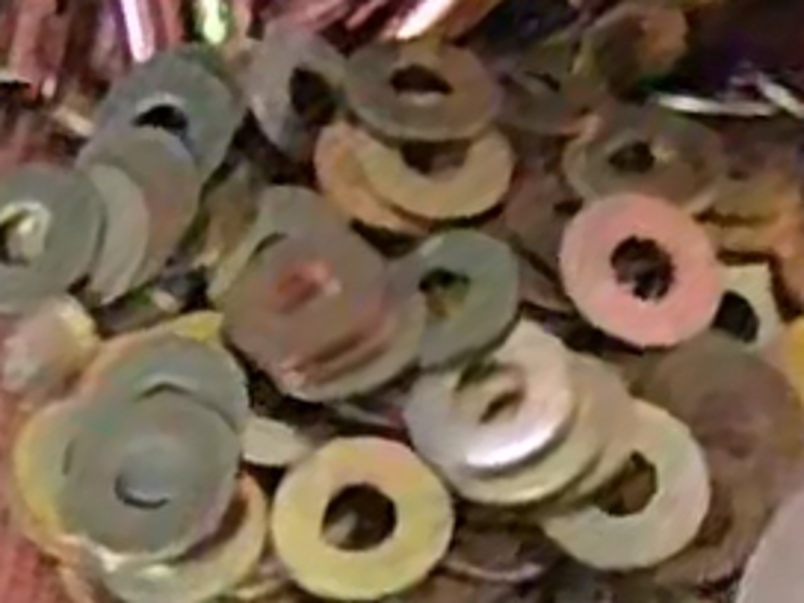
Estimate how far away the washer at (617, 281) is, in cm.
29.1
